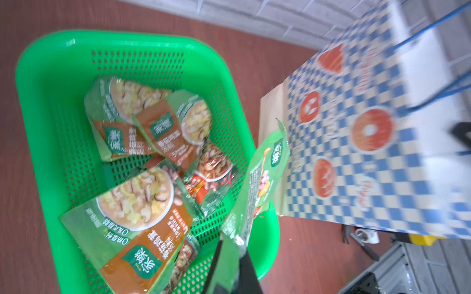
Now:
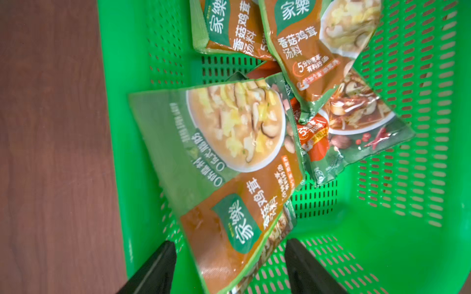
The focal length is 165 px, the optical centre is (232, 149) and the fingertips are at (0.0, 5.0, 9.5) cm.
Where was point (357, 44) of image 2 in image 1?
[200, 137]
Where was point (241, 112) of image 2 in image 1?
[137, 195]
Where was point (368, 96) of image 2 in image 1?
[221, 156]
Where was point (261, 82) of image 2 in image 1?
[153, 169]
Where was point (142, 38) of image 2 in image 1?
[62, 181]
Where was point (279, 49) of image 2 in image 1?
[159, 148]
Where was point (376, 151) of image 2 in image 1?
[231, 185]
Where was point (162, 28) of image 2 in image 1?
[75, 164]
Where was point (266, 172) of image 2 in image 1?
[161, 224]
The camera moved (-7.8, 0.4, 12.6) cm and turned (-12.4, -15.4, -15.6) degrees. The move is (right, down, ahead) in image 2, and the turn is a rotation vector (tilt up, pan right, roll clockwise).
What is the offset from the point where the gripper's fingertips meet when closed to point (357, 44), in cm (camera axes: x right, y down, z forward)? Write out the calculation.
Match in image 1: (200, 137)
Lens distortion: small
Without the rotation = (200, 137) rotated by (12.4, 15.4, 15.6) degrees = (254, 98)
Shift in x = 254 - 357 = -103 px
Pixels from centre = 254 - 232 = 22 px
Depth = (focal length * move right - pixels from centre * move ahead) / shift = (165 * (-7.8) - 22 * 12.6) / (-103) = (-1287 - 277.2) / (-103) = -1564.2 / (-103) = 15.2 cm
Right of the camera ~ 11.6 cm
Down from the camera ~ -9.2 cm
From the fingertips = (right, down, depth) - fingertips = (11.6, -9.2, 15.2) - (0.0, 5.0, 9.5) = (11.6, -14.2, 5.7) cm
Between the fingers? no
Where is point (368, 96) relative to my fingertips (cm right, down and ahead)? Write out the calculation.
Match in image 1: (221, 156)
Lens distortion: small
Without the rotation = (221, 156) rotated by (12.4, 15.4, 15.6) degrees = (269, 123)
Shift in x = 269 - 368 = -99 px
Pixels from centre = 269 - 232 = 37 px
Depth = (focal length * move right - pixels from centre * move ahead) / shift = (165 * (-7.8) - 37 * 12.6) / (-99) = (-1287 - 466.2) / (-99) = -1753.2 / (-99) = 17.7 cm
Right of the camera ~ 14.7 cm
Down from the camera ~ -5.4 cm
From the fingertips = (right, down, depth) - fingertips = (14.7, -5.4, 17.7) - (0.0, 5.0, 9.5) = (14.7, -10.4, 8.2) cm
Between the fingers? no
